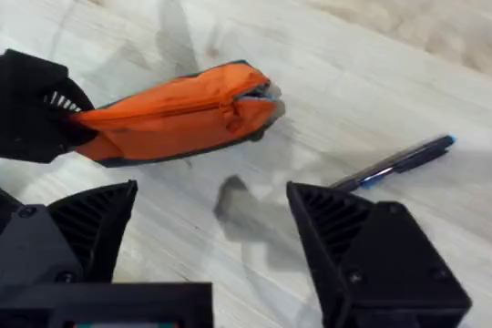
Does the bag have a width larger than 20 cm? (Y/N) N.
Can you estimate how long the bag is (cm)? 19.9 cm.
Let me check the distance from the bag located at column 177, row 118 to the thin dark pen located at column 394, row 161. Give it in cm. 21.5 cm.
